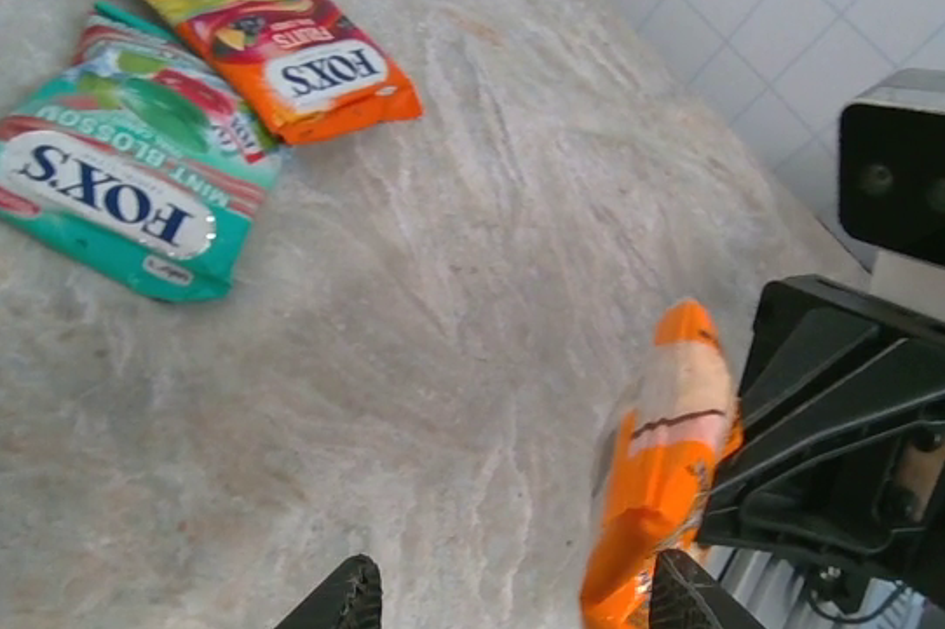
Please say which way the orange packet @ (x=677, y=429) must be moved horizontally for it to be centred in this photo.
Answer: Left
in the photo, which way should the gripper shift sideways to get out of the way of the green packet @ (x=135, y=166)?
Answer: Right
Would carrying the green packet @ (x=135, y=166) to the orange packet @ (x=677, y=429) move it farther from the camera or closer to the camera?
Answer: Closer
If the robot picked up the green packet @ (x=135, y=166) and carried it over to the orange packet @ (x=677, y=429), would it move up or down in the image?
Answer: Down
